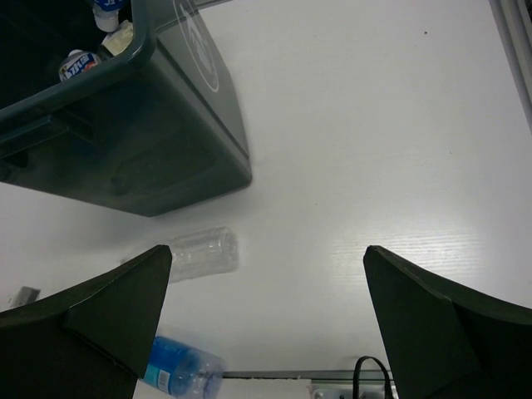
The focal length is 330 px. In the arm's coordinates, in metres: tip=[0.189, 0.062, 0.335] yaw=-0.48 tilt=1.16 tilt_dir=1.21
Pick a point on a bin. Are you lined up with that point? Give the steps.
Bin: at (139, 135)
Where the gripper would land, going straight down: (334, 283)
Offset right in the image: about -0.153 m
Offset up in the image: about 0.131 m
Image right, in the arm's axes = (cos(yaw), sin(yaw)) = (cos(-0.48), sin(-0.48)) = (0.887, -0.462)
Image up, in the arm's axes = (-sin(yaw), cos(yaw)) = (0.462, 0.887)
Move = offset right * image right + offset up * image up = -0.153 * (0.887, -0.462) + 0.131 * (0.462, 0.887) = (-0.075, 0.187) m
Goal = tip + move = (0.189, 0.062) + (-0.075, 0.187) = (0.114, 0.249) m
Distance to move = sqrt((-0.075)^2 + 0.187^2) = 0.201 m
Lined up (within 0.02 m)? 0.201 >= 0.02, so no
